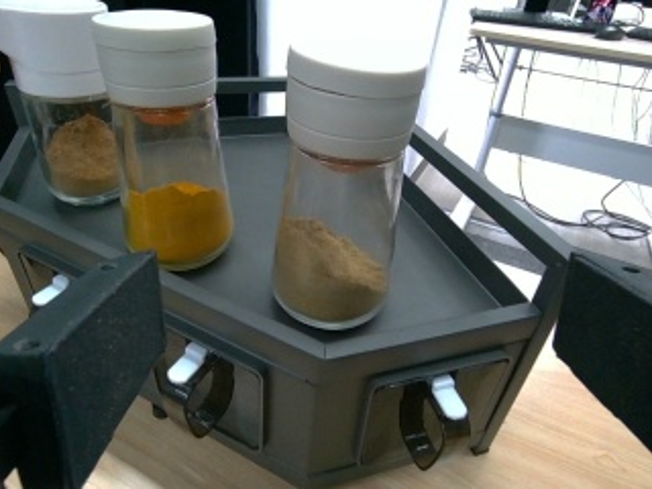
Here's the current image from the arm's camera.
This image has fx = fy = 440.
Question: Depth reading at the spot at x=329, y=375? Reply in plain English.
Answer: Estimated at 19.8 cm.

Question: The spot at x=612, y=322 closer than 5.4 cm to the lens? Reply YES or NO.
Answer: NO

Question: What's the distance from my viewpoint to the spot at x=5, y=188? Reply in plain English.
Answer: It's about 29.1 cm away.

